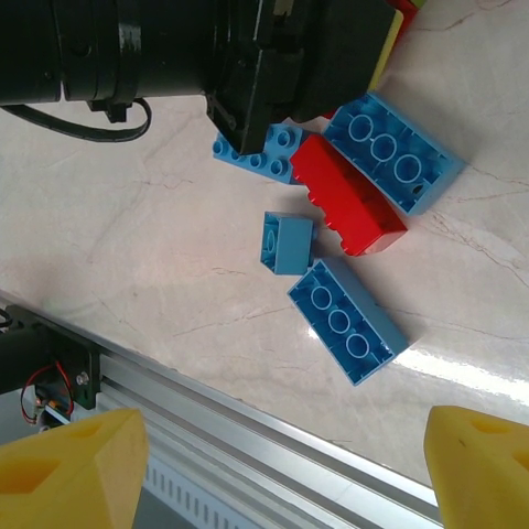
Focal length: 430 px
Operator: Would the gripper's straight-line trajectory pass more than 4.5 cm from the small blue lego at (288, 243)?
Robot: No
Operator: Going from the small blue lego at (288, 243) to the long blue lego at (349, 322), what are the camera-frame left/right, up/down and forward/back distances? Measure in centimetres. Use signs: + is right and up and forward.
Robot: [3.2, -4.2, -1.0]
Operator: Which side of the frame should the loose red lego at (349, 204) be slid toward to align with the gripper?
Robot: left
